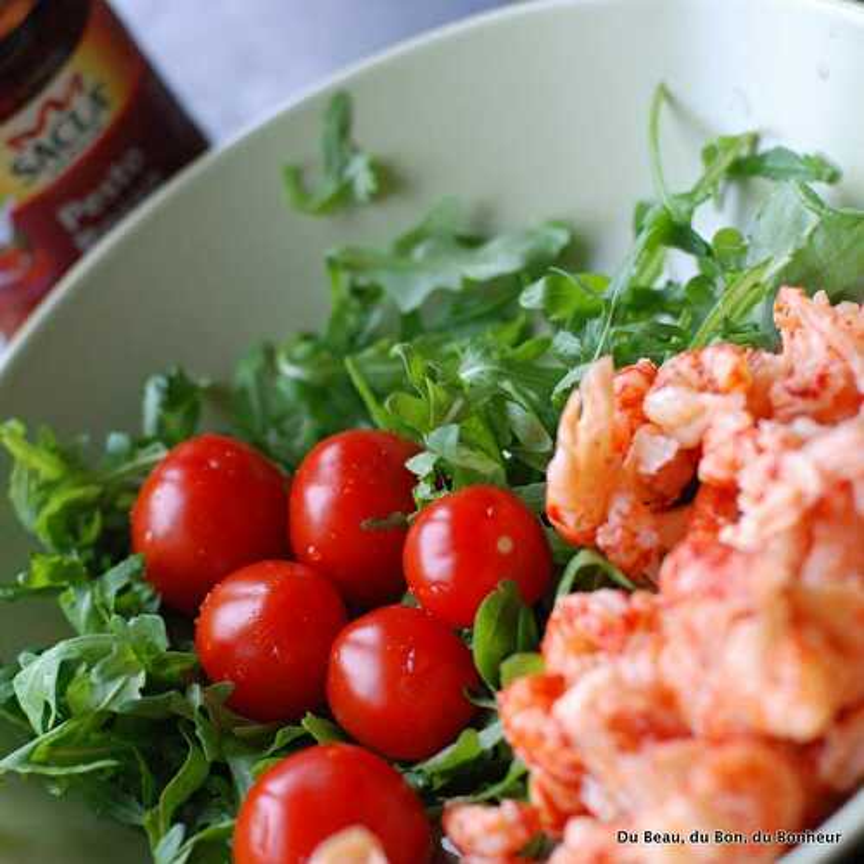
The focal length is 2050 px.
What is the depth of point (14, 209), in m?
0.40
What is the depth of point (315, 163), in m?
0.40
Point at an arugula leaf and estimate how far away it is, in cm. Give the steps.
Position in the image: (446, 261)
Opposite edges: (332, 272), (569, 242)
Apparent size = √((569 - 332)² + (272 - 242)²) = 239 px
Real size ≈ 4.4 cm
Depth = focal length · real size / apparent size = 2050 · 4.4 / 239 = 37.7 cm
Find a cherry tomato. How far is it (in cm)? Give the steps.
Position in the image: (208, 517)
Opposite edges: (154, 584), (258, 453)
Apparent size = √((258 - 154)² + (584 - 453)²) = 167 px
Real size ≈ 2.8 cm
Depth = focal length · real size / apparent size = 2050 · 2.8 / 167 = 34.4 cm
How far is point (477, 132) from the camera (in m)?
0.39
